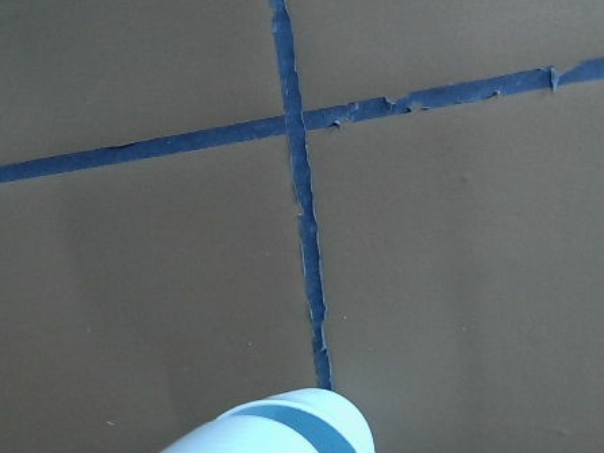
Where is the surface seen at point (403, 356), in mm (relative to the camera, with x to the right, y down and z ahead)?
(50, 64, 307)

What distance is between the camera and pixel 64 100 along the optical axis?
1.152 ft

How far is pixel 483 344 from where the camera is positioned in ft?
0.98

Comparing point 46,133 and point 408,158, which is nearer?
point 408,158

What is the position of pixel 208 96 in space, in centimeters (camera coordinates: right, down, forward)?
(-5.0, -6.9, 33.4)

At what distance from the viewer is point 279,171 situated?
1.065ft

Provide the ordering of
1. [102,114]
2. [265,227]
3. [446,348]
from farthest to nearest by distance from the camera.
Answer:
[102,114]
[265,227]
[446,348]

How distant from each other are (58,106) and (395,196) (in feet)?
0.64

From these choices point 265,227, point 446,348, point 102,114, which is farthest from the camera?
point 102,114

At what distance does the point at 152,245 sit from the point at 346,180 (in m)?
0.11

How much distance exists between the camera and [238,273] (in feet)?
1.07

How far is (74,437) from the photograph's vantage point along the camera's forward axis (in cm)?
33.8

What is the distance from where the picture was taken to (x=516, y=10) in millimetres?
307

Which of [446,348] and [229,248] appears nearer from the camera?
[446,348]

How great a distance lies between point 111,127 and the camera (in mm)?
345

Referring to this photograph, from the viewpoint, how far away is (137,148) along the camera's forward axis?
1.118ft

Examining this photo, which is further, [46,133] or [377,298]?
[46,133]

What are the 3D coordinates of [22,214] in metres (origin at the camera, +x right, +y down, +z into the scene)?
(-0.158, -0.007, 0.352)

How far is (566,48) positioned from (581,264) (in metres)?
0.10

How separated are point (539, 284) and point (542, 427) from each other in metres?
0.07

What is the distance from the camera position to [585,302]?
0.29 meters

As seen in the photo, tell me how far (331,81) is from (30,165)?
17.6cm

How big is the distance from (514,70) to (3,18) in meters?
0.28
